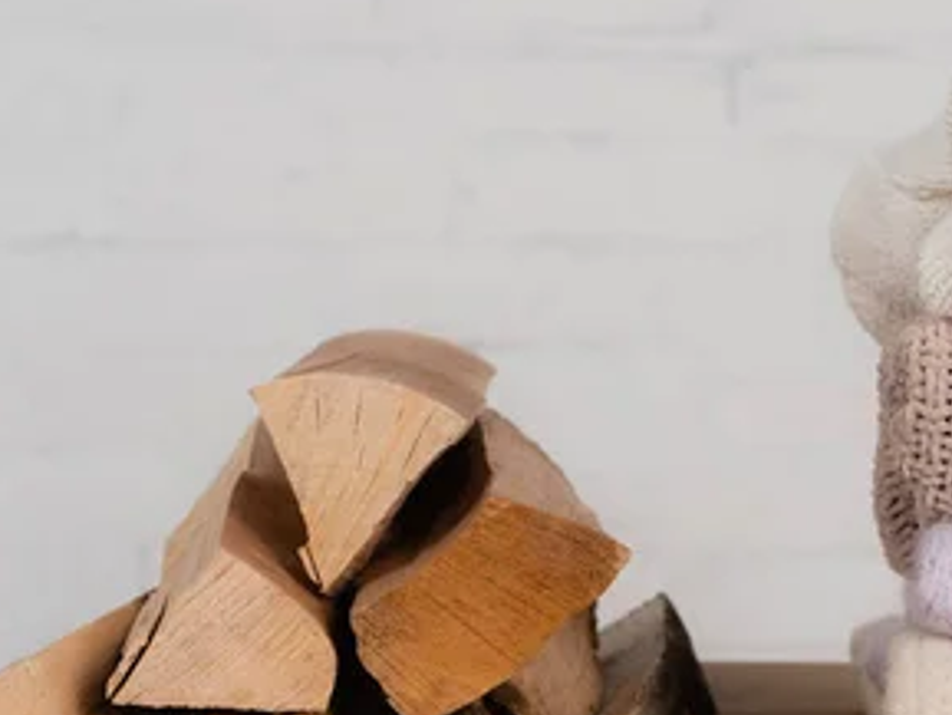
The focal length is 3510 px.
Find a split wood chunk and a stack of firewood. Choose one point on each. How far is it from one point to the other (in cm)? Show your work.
Split wood chunk: pixel (482, 584), depth: about 148.7 cm
Stack of firewood: pixel (347, 650), depth: about 159.6 cm
Gap across the image: about 8.1 cm
Depth gap = 159.6 - 148.7 = 10.9 cm
Total distance = sqrt(gap across the image^2 + depth gap^2) = sqrt(8.1^2 + 10.9^2) = 13.6 cm
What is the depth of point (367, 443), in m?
1.499
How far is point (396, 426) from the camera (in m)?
1.501
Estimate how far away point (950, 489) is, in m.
1.541
